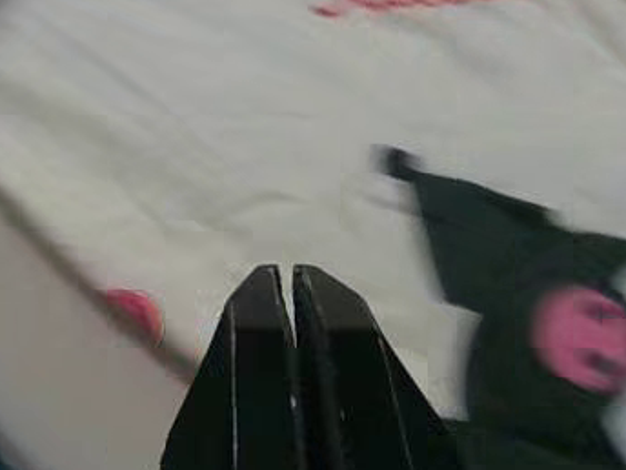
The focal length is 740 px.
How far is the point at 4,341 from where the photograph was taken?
1.165ft

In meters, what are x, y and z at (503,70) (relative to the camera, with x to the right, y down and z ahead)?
(0.093, -0.082, 0.380)

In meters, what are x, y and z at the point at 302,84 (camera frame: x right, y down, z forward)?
(-0.006, -0.076, 0.376)

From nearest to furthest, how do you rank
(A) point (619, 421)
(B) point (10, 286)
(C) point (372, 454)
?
(C) point (372, 454)
(A) point (619, 421)
(B) point (10, 286)

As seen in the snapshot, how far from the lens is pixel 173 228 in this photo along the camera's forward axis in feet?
1.144

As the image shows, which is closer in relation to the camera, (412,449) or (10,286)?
(412,449)

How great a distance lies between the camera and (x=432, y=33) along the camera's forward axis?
0.390 metres

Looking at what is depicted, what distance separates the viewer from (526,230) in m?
0.340

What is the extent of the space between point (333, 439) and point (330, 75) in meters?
0.320

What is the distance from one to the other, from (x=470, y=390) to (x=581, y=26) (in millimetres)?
199

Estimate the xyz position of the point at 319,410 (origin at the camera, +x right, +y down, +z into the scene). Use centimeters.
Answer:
(0.0, 1.9, 8.0)

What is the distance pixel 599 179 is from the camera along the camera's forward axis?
352 mm

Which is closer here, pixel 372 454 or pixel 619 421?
pixel 372 454

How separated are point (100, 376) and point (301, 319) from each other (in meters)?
0.268

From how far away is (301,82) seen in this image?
377 mm

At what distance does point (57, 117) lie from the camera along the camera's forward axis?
375mm

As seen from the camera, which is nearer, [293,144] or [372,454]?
[372,454]

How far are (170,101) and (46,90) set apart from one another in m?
0.071

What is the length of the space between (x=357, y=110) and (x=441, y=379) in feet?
0.444

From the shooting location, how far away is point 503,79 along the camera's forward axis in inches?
14.84

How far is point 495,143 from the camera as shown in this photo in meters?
0.361

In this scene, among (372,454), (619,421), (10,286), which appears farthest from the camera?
(10,286)

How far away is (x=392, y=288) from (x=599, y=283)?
0.282ft
